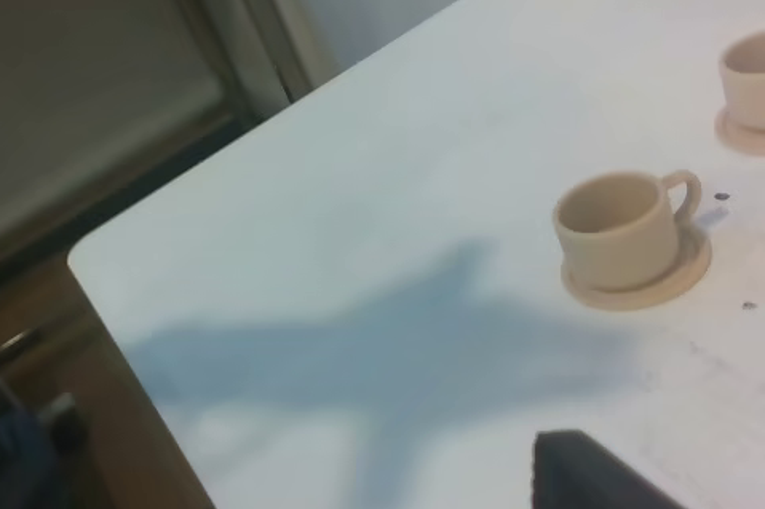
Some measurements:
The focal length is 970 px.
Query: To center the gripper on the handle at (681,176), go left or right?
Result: Should be right.
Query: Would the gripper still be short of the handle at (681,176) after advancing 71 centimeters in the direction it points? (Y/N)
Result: N
